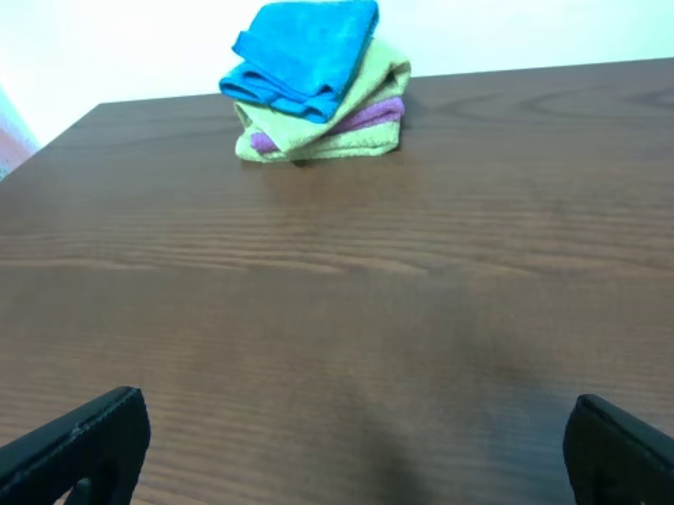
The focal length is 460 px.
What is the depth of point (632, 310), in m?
0.273
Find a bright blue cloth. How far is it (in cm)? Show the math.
Pixel: (301, 46)
Endpoints: (251, 29), (355, 69)
Span in pixels = √((355 - 251)² + (69 - 29)²) = 111 px
Physical span ≈ 10.7 cm
Distance from the camera = focal length × physical span / span in pixels = 460 × 10.7 / 111 = 44.3 cm
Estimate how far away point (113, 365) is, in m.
0.303
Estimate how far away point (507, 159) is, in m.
0.412
